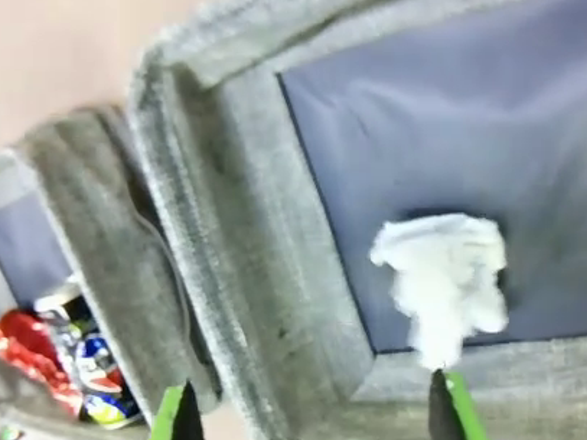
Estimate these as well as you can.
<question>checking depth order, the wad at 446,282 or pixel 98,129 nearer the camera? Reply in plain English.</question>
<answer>The nearer to the camera, of the wad at 446,282 and pixel 98,129, is the wad at 446,282.</answer>
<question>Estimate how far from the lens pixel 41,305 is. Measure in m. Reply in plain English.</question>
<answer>The depth at pixel 41,305 is 0.357 meters.</answer>
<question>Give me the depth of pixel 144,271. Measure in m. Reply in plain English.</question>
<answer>Relative to the camera, pixel 144,271 sits at a depth of 0.306 meters.</answer>
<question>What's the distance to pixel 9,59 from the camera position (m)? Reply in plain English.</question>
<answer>Along the camera's viewing axis, pixel 9,59 is 0.352 meters out.</answer>
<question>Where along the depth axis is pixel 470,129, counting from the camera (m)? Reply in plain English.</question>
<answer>The camera is separated from pixel 470,129 by 0.216 meters.</answer>
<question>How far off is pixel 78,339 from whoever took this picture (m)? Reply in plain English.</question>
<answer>The estimated depth of pixel 78,339 from the camera is 0.357 meters.</answer>
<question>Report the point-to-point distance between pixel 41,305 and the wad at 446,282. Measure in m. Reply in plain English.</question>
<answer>Between pixel 41,305 and the wad at 446,282, the distance is 0.287 meters.</answer>
